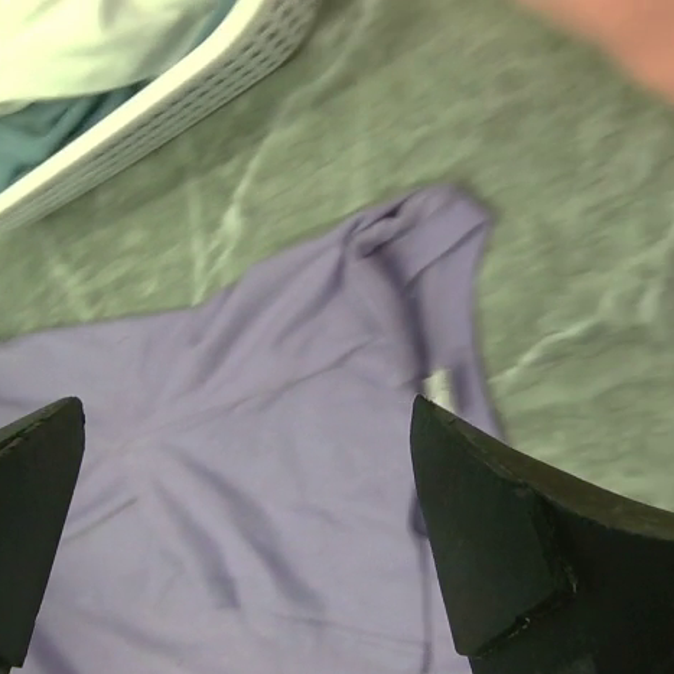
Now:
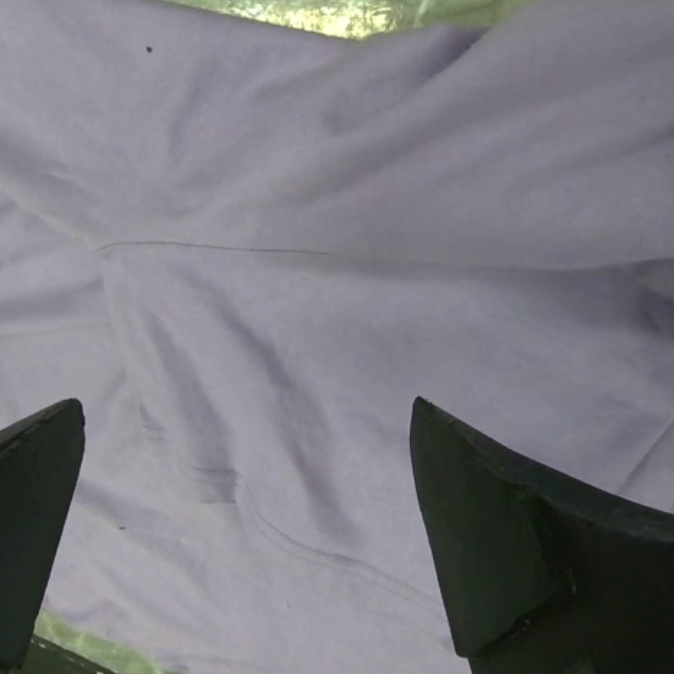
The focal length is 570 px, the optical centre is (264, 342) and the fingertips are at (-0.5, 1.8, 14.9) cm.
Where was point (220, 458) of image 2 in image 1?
[218, 568]
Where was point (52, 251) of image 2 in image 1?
[98, 467]
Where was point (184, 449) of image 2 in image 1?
[195, 571]
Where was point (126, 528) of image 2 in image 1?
[181, 667]
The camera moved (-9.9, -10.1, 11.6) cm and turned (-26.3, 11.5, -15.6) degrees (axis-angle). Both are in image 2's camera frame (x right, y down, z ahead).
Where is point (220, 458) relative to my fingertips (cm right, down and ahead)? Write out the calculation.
Same point in image 1: (218, 568)
Lens distortion: small
Without the rotation = (218, 568) rotated by (26.3, -11.5, 15.6) degrees = (82, 266)
Parallax in y = 266 - 458 = -192 px
Pixels from centre = 266 - 342 = -76 px
Depth = (focal length * move down - pixels from centre * move ahead) / parallax = (570 * (-10.1) - (-76) * 11.6) / (-192) = (-5757 - (-881.6)) / (-192) = -4875.4 / (-192) = 25.4 cm
Right of the camera = (x - centre x) * depth / focal length = (220 - 264) * 25.4 / 570 = -2.0 cm
Down from the camera = (y - centre y) * depth / focal length = (458 - 342) * 25.4 / 570 = 5.2 cm
Offset = (right, down, depth) - fingertips = (-2.0, 5.2, 25.4) - (-0.5, 1.8, 14.9) = (-1.5, 3.4, 10.5) cm
If I closed now, would that point be between the fingertips? no
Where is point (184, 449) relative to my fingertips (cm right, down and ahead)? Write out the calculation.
Same point in image 1: (195, 571)
Lens distortion: small
Without the rotation = (195, 571) rotated by (26.3, -11.5, 15.6) degrees = (58, 263)
Parallax in y = 263 - 449 = -186 px
Pixels from centre = 263 - 342 = -79 px
Depth = (focal length * move down - pixels from centre * move ahead) / parallax = (570 * (-10.1) - (-79) * 11.6) / (-186) = (-5757 - (-916.4)) / (-186) = -4840.6 / (-186) = 26.0 cm
Right of the camera = (x - centre x) * depth / focal length = (184 - 264) * 26.0 / 570 = -3.6 cm
Down from the camera = (y - centre y) * depth / focal length = (449 - 342) * 26.0 / 570 = 4.9 cm
Offset = (right, down, depth) - fingertips = (-3.6, 4.9, 26.0) - (-0.5, 1.8, 14.9) = (-3.1, 3.1, 11.1) cm
If I closed now, would that point be between the fingertips? no
